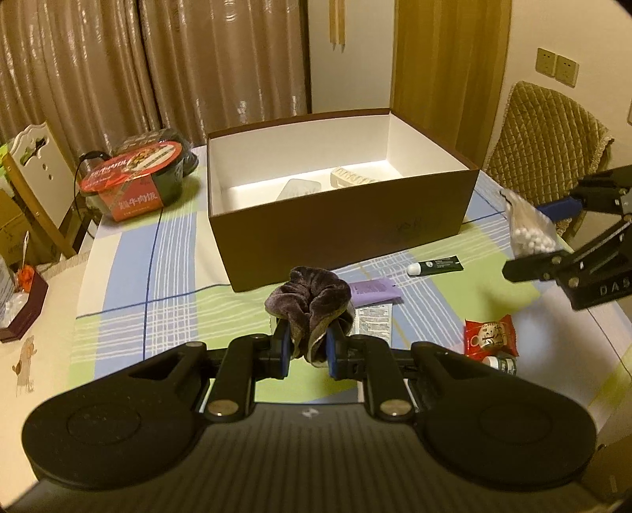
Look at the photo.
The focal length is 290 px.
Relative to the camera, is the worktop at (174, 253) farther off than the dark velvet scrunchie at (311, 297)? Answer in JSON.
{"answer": true}

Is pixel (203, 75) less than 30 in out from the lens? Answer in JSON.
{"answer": false}

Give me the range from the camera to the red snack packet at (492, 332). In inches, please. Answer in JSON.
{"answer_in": 10.2}

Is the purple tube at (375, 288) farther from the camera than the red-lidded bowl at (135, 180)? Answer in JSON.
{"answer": false}

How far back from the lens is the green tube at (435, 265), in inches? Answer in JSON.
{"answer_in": 14.0}

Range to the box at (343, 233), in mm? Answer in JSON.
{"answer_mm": 337}

